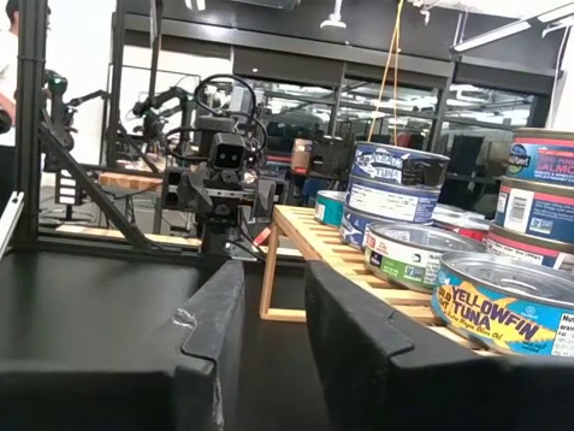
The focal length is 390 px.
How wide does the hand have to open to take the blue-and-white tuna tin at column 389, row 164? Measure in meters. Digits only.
0.031

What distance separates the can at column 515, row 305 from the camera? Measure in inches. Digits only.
7.6

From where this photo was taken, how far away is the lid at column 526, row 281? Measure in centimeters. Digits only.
21.6

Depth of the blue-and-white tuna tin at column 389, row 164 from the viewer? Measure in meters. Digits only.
0.353

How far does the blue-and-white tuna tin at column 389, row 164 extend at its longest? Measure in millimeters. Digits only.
84

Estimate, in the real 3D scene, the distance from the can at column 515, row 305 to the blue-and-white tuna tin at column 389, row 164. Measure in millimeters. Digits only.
184

